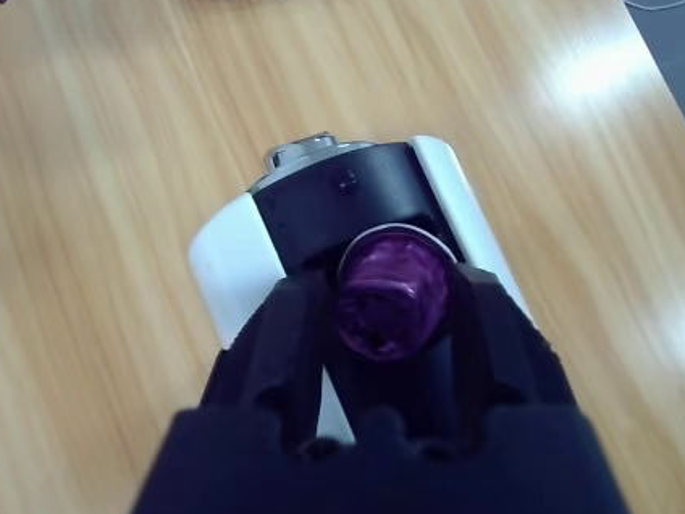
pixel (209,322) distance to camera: 13.2 in.
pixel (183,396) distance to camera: 12.7 in.
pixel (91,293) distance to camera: 13.1 in.
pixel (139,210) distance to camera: 13.7 in.
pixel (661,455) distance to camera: 13.4 in.
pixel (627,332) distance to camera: 14.2 in.
